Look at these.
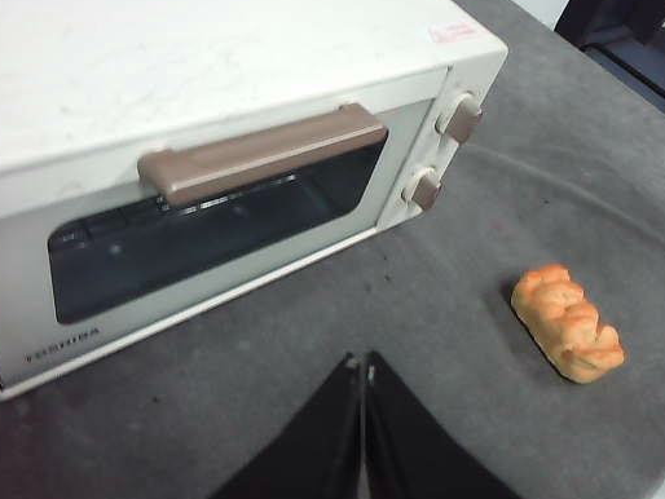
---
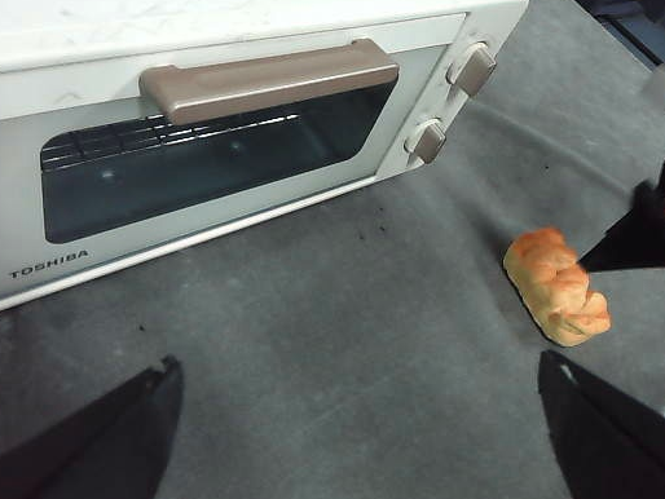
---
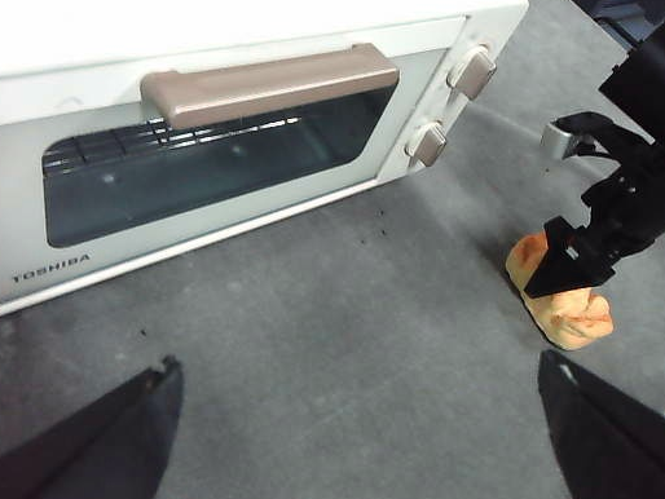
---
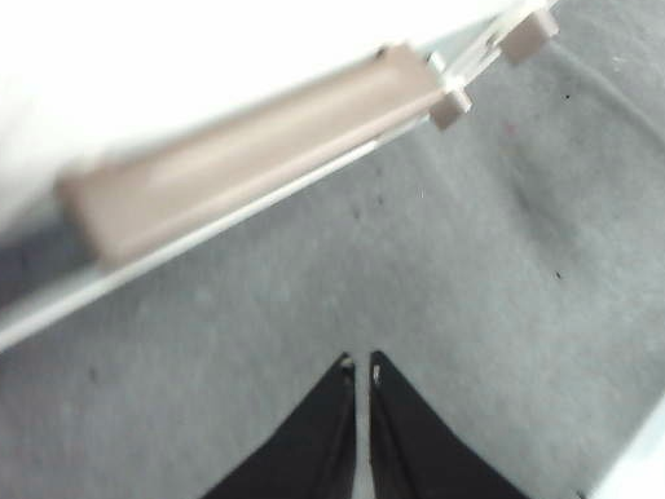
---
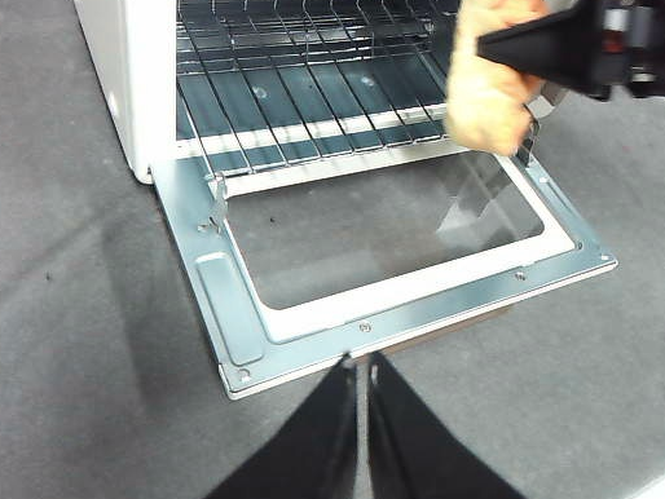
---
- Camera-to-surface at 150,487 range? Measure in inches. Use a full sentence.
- In camera coordinates, the surface at 150,487 has a depth of 12.2 inches.
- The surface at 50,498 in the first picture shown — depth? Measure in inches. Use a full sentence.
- The depth of the surface at 50,498 in the first picture shown is 13.6 inches.
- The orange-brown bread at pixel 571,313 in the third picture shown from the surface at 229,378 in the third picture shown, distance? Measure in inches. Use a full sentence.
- The orange-brown bread at pixel 571,313 in the third picture shown and the surface at 229,378 in the third picture shown are 10.8 inches apart.
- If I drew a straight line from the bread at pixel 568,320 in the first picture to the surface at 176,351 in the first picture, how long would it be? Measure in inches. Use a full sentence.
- The actual distance between the bread at pixel 568,320 in the first picture and the surface at 176,351 in the first picture is close to 12.3 inches.
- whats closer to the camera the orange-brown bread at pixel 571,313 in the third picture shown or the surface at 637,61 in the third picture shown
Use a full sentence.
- Of the orange-brown bread at pixel 571,313 in the third picture shown and the surface at 637,61 in the third picture shown, the lower depth value goes to the surface at 637,61 in the third picture shown.
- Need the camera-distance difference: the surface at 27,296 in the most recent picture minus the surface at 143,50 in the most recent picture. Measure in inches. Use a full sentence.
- Compared with the surface at 143,50 in the most recent picture, the surface at 27,296 in the most recent picture is farther from the lens by 2.0 inches.
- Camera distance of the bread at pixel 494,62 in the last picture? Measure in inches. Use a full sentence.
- In camera coordinates, the bread at pixel 494,62 in the last picture has a depth of 14.1 inches.
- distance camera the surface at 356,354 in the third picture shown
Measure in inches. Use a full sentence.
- The surface at 356,354 in the third picture shown is at a depth of 17.0 inches.
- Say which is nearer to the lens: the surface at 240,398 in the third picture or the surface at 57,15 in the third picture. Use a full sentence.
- The surface at 240,398 in the third picture and the surface at 57,15 in the third picture differ in depth, and the closer of them is the surface at 57,15 in the third picture.
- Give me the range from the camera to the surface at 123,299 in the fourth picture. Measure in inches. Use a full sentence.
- The distance from the camera to the surface at 123,299 in the fourth picture is 13.4 inches.
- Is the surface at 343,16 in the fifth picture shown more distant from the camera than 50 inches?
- no
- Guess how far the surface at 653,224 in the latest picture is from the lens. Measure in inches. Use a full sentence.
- The surface at 653,224 in the latest picture appears at a camera distance of 20.3 inches.
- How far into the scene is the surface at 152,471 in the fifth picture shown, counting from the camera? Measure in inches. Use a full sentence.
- Seen from the camera, the surface at 152,471 in the fifth picture shown lies at a depth of 12.4 inches.
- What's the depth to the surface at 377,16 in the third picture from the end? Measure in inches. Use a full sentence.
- The estimated depth of the surface at 377,16 in the third picture from the end from the camera is 12.4 inches.
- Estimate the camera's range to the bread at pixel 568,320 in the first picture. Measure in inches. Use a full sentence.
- The bread at pixel 568,320 in the first picture sits 19.0 inches from the camera.
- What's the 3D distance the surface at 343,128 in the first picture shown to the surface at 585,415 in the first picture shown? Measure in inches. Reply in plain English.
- Straight-line distance, the surface at 343,128 in the first picture shown to the surface at 585,415 in the first picture shown: 12.9 inches.
